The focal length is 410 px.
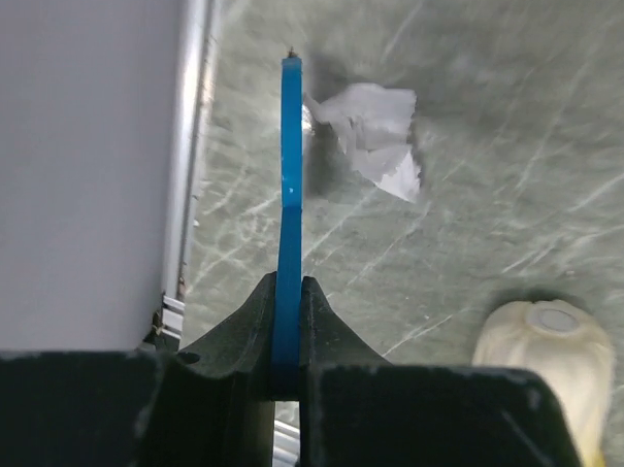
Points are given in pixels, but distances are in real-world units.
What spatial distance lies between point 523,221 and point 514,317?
58mm

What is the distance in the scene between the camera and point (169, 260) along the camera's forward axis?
0.354 m

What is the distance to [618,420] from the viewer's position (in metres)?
0.302

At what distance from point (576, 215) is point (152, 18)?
0.268 metres

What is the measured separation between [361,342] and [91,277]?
9.93 inches

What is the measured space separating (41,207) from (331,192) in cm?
16.3

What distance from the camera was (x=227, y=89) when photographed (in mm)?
244

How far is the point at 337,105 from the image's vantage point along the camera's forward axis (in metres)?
0.222

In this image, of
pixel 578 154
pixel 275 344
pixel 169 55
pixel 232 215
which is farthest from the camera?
pixel 232 215

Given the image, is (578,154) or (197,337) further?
(197,337)

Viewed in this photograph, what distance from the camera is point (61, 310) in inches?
10.19

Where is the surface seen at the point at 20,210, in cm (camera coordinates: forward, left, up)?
(19.3, 14.1, 1.1)

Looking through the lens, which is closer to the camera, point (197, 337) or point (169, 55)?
point (169, 55)

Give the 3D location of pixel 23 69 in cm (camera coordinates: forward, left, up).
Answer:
(16.6, 12.0, 6.8)

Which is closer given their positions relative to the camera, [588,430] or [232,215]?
[588,430]

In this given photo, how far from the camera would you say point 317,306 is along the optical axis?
105mm

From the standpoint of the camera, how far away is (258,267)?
1.016 feet

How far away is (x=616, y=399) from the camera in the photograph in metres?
0.293

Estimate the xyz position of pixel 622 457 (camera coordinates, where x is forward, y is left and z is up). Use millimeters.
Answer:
(321, -248, -179)

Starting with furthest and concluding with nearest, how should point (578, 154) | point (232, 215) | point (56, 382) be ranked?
1. point (232, 215)
2. point (578, 154)
3. point (56, 382)

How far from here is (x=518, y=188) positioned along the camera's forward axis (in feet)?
0.763

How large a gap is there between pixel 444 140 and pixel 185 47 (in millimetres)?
169

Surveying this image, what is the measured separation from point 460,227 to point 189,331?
25.4 centimetres
